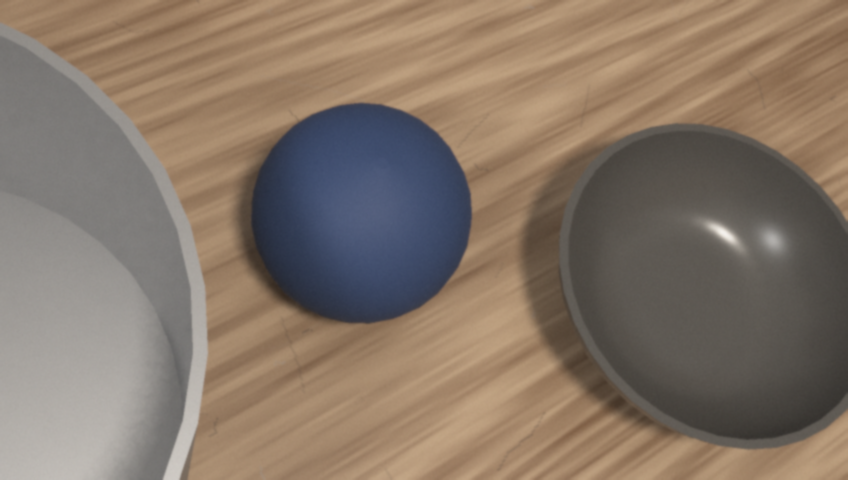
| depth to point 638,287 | 334 mm. |
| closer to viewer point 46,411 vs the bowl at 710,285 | Point 46,411. |
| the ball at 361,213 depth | 255 mm. |
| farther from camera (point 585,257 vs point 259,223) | Point 585,257. |
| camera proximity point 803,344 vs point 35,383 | Point 35,383. |
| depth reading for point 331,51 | 348 mm. |
